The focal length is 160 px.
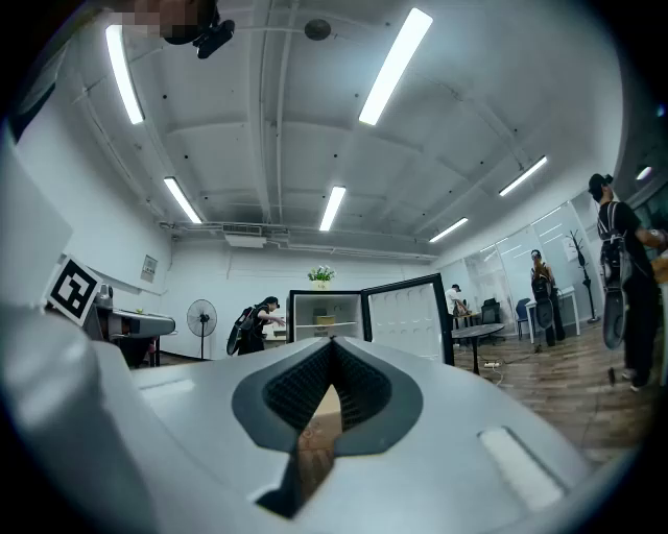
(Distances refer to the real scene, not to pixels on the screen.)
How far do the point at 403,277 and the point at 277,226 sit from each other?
4.08 metres

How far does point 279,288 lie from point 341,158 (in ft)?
10.93

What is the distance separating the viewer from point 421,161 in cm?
261.5

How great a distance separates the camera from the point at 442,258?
4.72 m

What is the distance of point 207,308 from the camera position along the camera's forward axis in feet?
9.56

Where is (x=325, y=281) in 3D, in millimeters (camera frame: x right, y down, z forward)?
(-59, 106, 973)

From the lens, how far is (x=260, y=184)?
2.59 m

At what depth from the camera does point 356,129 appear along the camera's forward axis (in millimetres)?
2065

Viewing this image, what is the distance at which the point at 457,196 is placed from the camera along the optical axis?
328.1 cm

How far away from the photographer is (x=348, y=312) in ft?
3.33

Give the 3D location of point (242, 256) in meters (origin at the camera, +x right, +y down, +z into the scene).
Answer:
(-2.471, -0.215, 3.899)

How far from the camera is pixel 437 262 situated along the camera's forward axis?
4.85 m

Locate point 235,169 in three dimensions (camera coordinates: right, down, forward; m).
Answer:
(-1.815, -1.734, 2.359)

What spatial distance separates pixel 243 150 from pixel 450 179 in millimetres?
4341

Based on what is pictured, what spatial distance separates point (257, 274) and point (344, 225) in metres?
2.85

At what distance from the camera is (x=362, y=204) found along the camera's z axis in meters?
3.87

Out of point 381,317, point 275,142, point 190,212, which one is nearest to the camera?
point 381,317

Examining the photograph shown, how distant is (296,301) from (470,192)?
471.0cm

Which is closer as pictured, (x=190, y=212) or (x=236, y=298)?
(x=190, y=212)

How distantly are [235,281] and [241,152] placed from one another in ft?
9.71

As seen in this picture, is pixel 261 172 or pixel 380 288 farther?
pixel 261 172

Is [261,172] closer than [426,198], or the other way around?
[261,172]

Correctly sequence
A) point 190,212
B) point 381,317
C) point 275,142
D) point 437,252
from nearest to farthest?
point 381,317 < point 275,142 < point 190,212 < point 437,252
